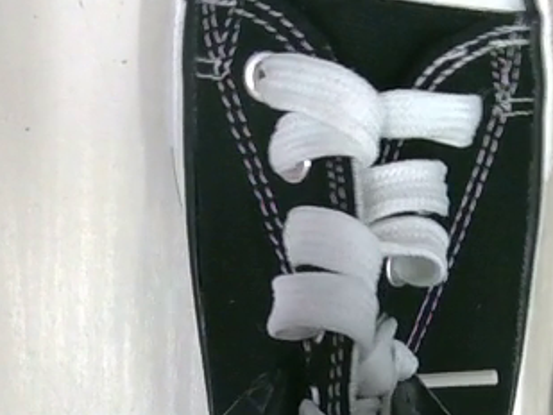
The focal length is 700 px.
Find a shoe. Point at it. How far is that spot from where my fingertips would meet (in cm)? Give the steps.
Where the fingertips would meet: pixel (339, 388), depth ≈ 14.9 cm
Shoe: pixel (364, 99), depth ≈ 13.2 cm
Ahead = object depth − fingertip depth = 13.2 − 14.9 = -1.7 cm
Right of the fingertips ≈ 0.5 cm
Down from the fingertips ≈ -5.7 cm
Total distance = √(ahead² + right² + down²) = √((-1.7)² + 0.5² + (-5.7)²) = 6.0 cm
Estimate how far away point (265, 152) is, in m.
0.136
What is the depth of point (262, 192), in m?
0.137
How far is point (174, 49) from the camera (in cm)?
17.5
